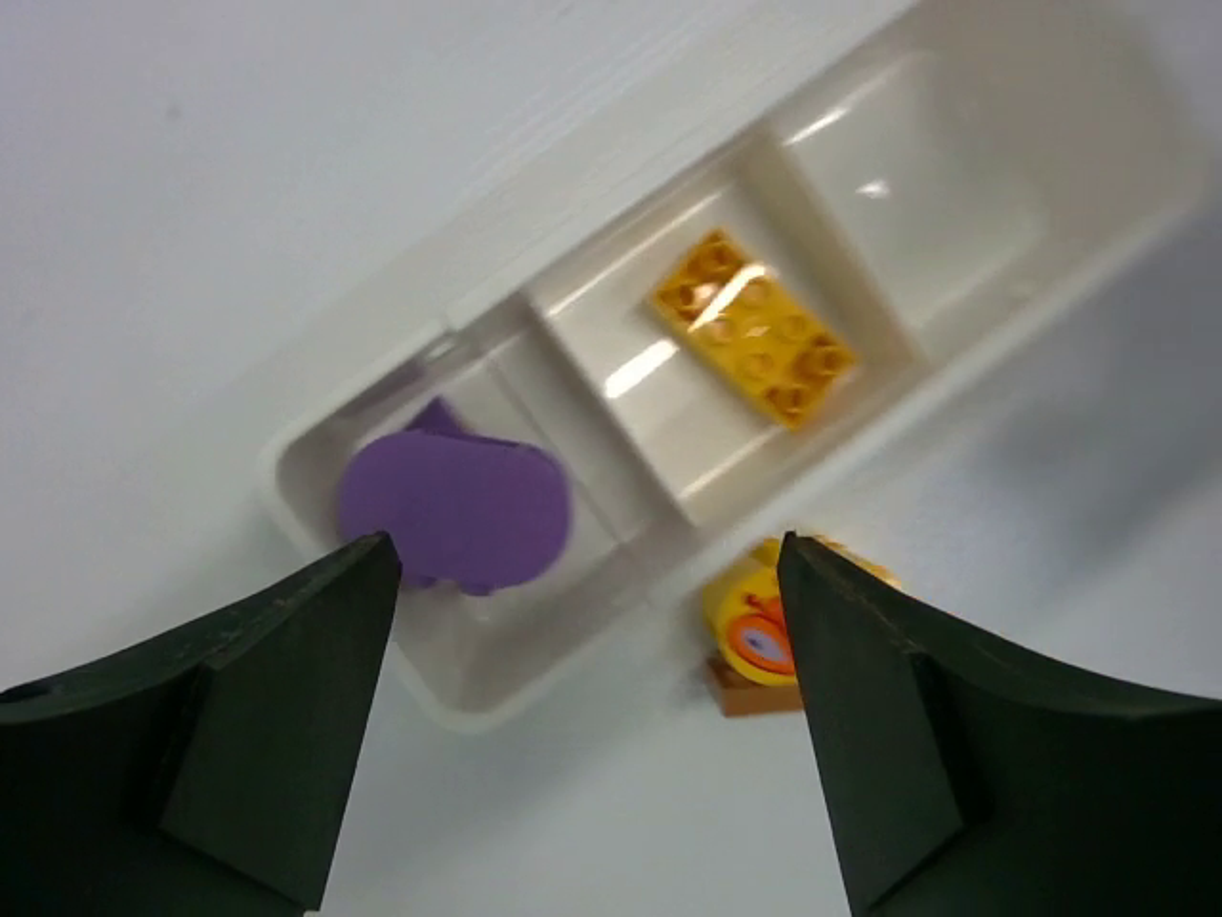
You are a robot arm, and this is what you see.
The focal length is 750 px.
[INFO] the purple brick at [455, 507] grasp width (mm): 60
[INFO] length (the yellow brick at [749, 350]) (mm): 63
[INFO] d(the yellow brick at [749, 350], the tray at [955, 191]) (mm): 100
